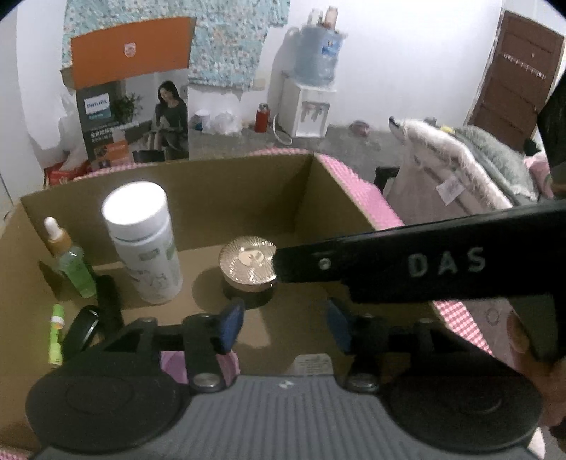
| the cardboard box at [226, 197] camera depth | 10.2 in |
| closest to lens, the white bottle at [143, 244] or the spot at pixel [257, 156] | The white bottle at [143, 244] |
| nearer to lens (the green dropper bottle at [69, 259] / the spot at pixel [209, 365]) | The spot at pixel [209, 365] |
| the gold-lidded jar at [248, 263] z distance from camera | 9.3 in |
